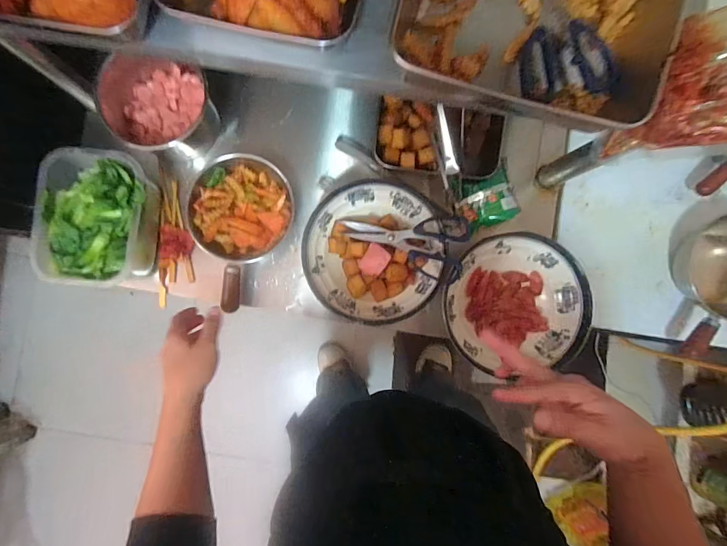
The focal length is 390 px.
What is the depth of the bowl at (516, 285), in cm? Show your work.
Endpoints: (442, 306), (592, 305)
Physical span ≈ 23.0 cm
Apparent span = √((592 − 442)² + (306 − 305)²) = 150 px
Depth = focal length × physical span ÷ apparent span = 390 × 23.0 ÷ 150 = 59.8 cm
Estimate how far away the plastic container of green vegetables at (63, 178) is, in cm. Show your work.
Endpoints: (93, 148), (93, 286)
Physical span ≈ 20.8 cm
Apparent span = 286 − 148 = 138 px
Depth = focal length × physical span ÷ apparent span = 390 × 20.8 ÷ 138 = 58.8 cm
